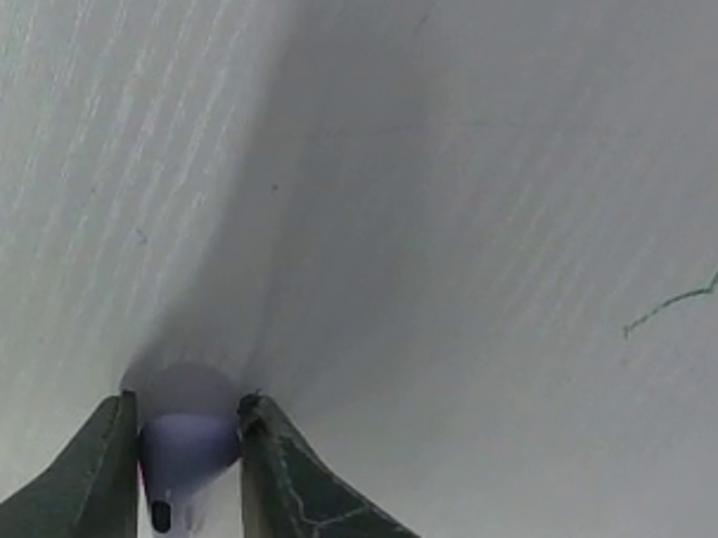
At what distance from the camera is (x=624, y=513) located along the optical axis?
0.545 feet

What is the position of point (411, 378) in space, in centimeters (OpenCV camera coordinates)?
(0.8, 1.7, 14.9)

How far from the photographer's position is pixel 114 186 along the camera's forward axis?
0.129m

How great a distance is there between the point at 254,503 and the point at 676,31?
8.2cm

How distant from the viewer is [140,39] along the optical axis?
0.121 m

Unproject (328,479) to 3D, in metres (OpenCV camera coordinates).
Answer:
(-0.004, 0.024, 0.106)

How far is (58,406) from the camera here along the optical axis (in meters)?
0.145

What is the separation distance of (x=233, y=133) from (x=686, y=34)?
0.060 meters

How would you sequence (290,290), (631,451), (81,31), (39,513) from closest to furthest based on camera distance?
(39,513) < (81,31) < (290,290) < (631,451)

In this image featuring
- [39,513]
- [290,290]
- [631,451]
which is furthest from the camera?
[631,451]

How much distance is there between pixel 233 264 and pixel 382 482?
0.048 metres

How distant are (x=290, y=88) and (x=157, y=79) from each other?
0.059 ft

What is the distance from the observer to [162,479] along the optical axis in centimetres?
14.0

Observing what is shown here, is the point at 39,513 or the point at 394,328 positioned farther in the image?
the point at 394,328

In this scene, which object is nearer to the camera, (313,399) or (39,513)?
(39,513)

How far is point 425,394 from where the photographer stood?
15.1cm

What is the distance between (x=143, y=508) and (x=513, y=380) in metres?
0.065

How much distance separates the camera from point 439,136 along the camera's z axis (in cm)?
13.1

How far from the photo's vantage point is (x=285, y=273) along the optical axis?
13.9cm

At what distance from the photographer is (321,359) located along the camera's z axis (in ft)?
0.479

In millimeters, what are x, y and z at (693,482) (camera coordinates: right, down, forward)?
(55, 36, 164)

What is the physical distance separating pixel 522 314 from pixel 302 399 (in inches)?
1.43

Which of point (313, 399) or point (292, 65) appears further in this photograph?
point (313, 399)
